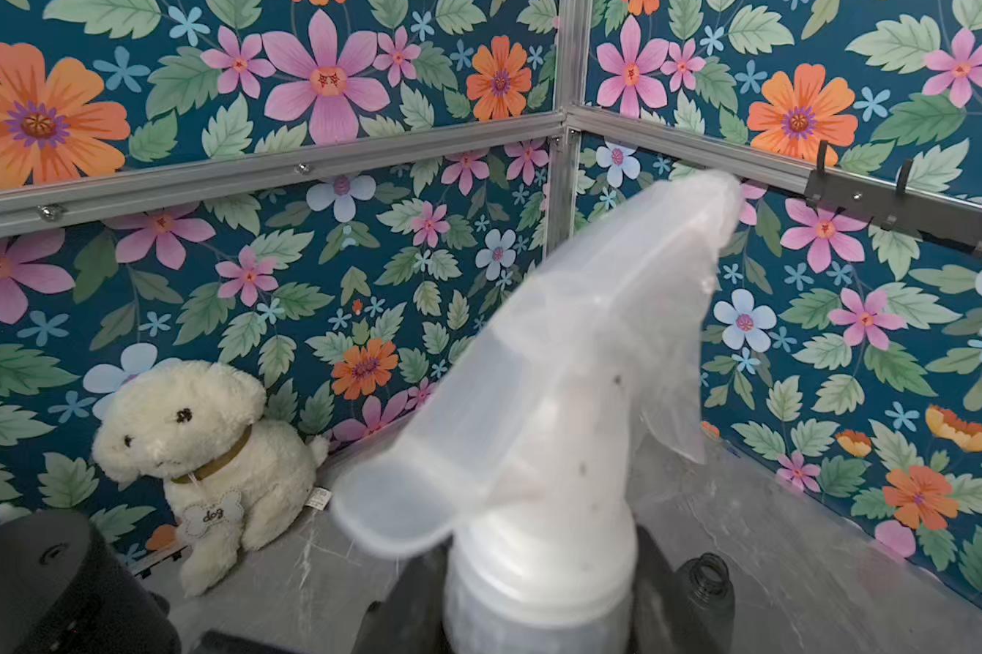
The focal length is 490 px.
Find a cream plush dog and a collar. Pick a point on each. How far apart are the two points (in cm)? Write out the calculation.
Cream plush dog: pixel (184, 429), depth ≈ 49.7 cm
Collar: pixel (213, 465), depth ≈ 52.6 cm
Gap in the image plane ≈ 4.6 cm
Depth gap = 52.6 - 49.7 = 2.9 cm
Total distance = √(gap in the image plane² + depth gap²) = √(4.6² + 2.9²) = 5.4 cm
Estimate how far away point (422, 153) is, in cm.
63.9
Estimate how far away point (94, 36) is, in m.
0.41
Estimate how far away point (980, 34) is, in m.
0.44
